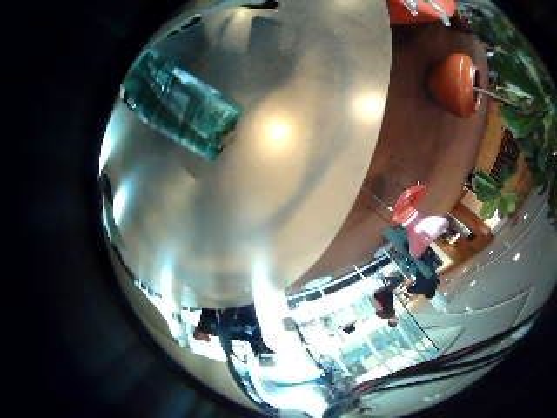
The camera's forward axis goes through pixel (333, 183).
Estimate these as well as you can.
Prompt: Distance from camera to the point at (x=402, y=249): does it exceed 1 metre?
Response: yes

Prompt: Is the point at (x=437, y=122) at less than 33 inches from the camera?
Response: no

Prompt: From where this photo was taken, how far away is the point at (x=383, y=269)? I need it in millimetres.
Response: roughly 2751 millimetres

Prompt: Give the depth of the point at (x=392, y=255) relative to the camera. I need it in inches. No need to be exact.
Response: roughly 107 inches

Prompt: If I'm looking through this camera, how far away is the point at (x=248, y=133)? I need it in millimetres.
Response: roughly 65 millimetres

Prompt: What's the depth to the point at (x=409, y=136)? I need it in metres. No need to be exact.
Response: roughly 1.20 metres

